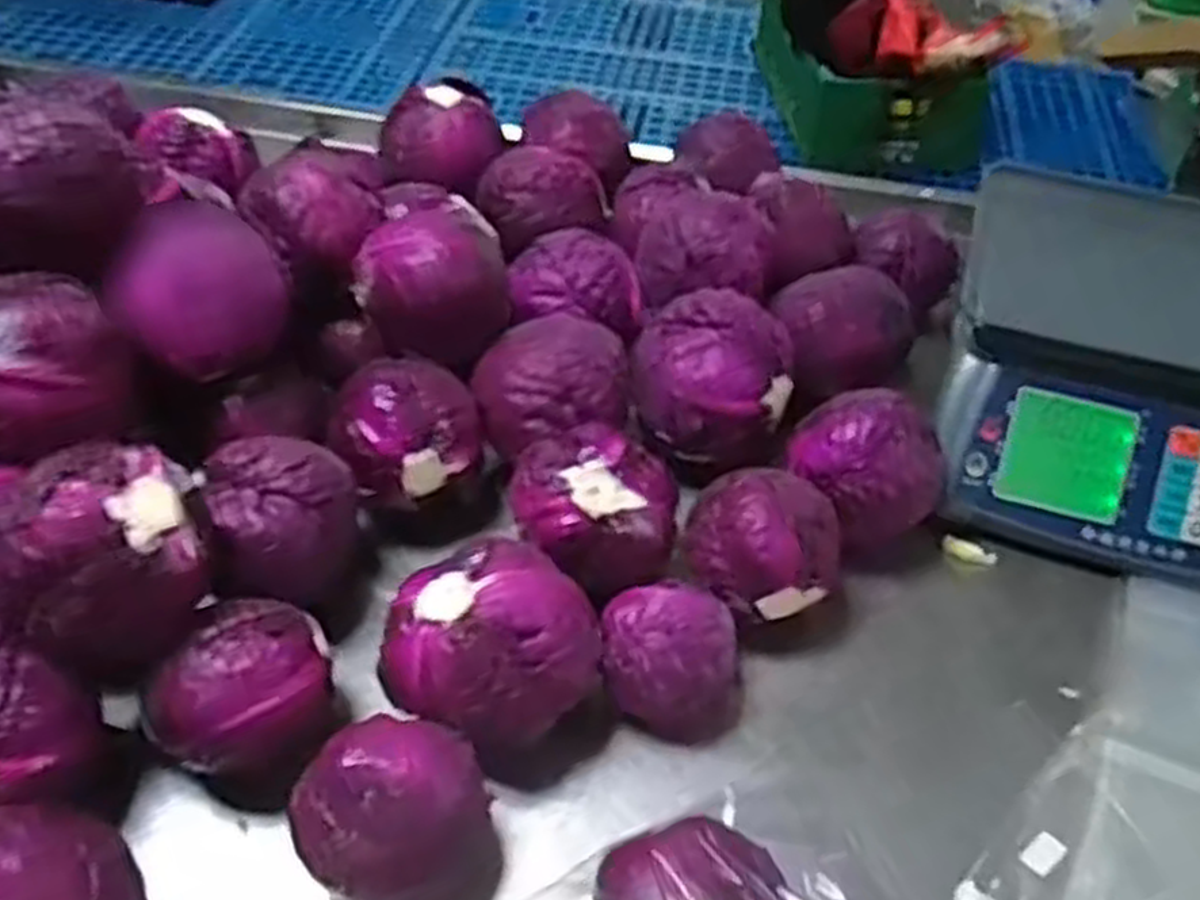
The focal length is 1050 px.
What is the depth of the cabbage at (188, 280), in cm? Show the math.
Edge pixels: (104, 291), (292, 291)
Real size ≈ 12.8 cm
Size in pixels = 292 - 104 = 188 px
Depth = focal length · real size / size in pixels = 1050 · 12.8 / 188 = 71.5 cm
